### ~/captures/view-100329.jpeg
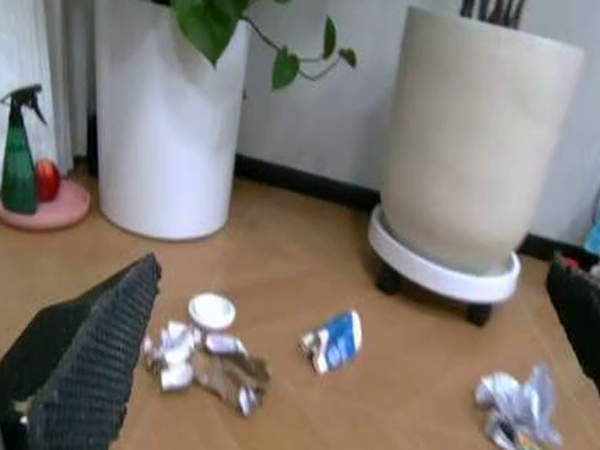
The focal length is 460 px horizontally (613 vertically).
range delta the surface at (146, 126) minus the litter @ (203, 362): 10.7 in.
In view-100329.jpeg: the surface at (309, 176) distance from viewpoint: 61.7 in.
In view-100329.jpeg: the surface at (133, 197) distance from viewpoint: 43.0 in.
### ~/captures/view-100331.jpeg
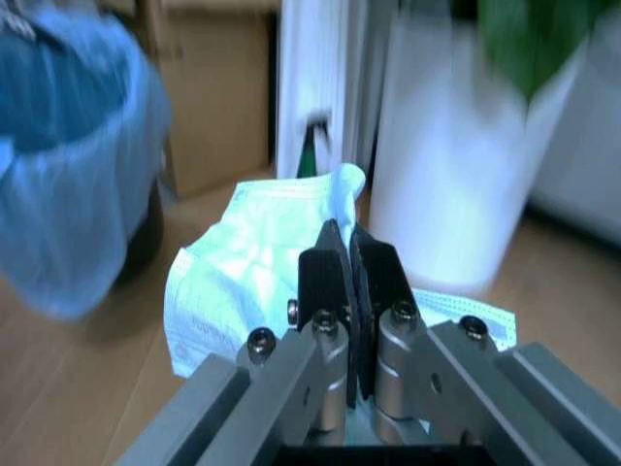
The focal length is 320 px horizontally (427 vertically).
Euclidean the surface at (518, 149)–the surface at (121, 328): 31.0 in.
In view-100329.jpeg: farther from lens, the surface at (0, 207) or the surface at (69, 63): The surface at (69, 63).
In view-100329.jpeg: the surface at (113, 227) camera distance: 44.7 in.
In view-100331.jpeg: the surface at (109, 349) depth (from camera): 22.9 in.
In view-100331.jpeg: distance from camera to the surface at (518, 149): 21.5 in.
